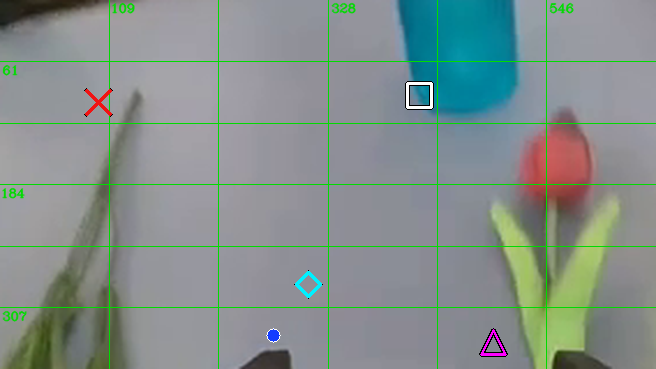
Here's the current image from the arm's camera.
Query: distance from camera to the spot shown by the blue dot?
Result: Approximately 14.0 inches
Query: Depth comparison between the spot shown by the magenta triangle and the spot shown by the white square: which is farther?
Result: The spot shown by the white square
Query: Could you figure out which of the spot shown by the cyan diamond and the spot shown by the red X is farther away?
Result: The spot shown by the red X
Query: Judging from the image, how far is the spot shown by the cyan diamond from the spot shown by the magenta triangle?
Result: Approximately 3.9 inches
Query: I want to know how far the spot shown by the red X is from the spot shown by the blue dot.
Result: Approximately 10.2 inches
